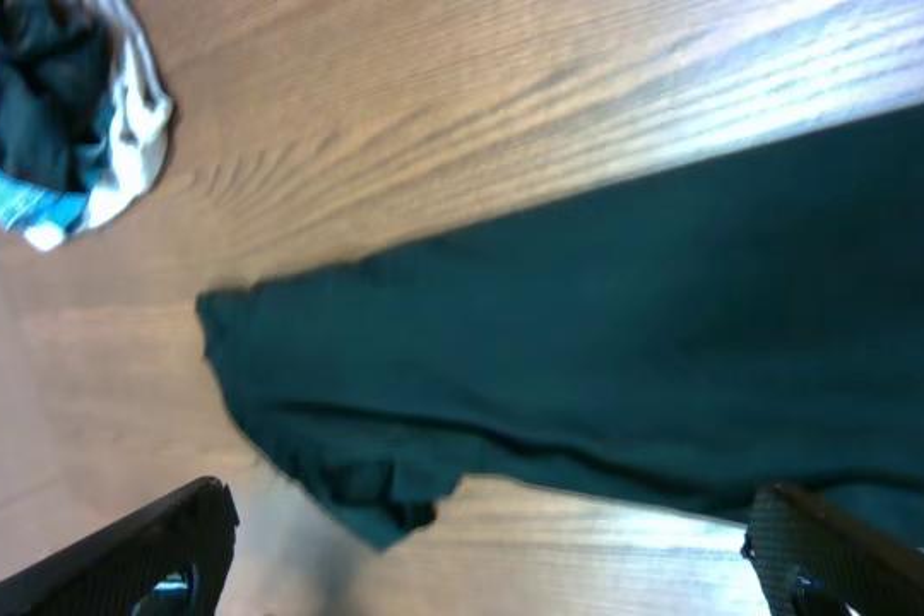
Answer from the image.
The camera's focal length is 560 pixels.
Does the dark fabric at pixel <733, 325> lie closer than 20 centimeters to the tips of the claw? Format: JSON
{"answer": false}

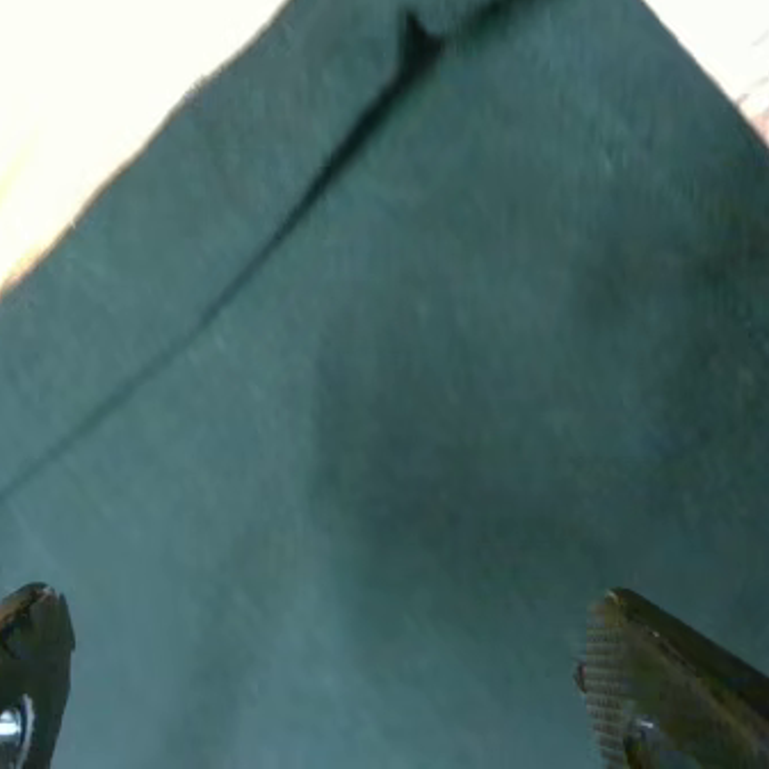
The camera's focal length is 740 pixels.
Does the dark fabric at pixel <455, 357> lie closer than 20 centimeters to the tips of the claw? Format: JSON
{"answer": true}

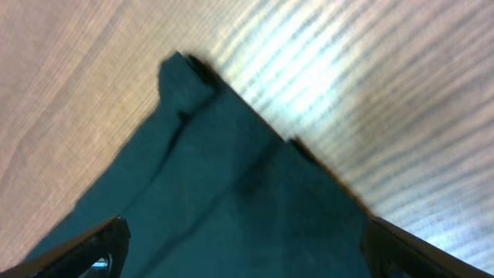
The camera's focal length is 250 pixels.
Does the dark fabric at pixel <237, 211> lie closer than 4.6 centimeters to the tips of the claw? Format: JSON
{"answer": false}

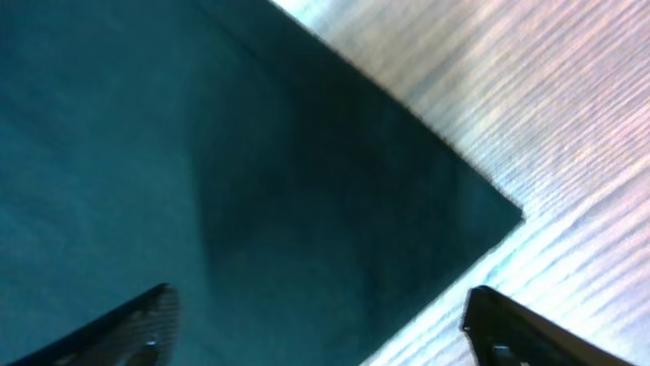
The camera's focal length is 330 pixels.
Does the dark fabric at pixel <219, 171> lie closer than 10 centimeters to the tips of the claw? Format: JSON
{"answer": true}

